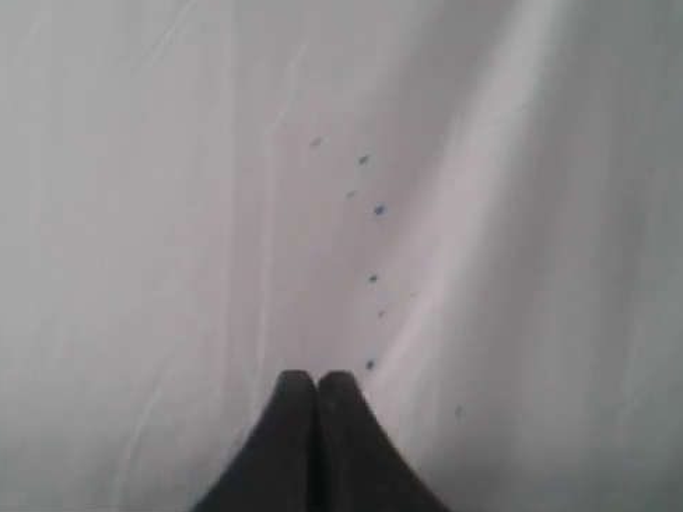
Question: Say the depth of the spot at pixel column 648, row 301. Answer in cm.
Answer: 81.8

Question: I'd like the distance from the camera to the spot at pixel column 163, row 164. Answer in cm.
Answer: 71.1

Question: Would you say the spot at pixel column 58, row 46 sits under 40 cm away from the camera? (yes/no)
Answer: No.

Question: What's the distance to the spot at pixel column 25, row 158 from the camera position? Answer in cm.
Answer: 69.3

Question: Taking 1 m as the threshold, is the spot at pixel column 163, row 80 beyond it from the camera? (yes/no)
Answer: No.

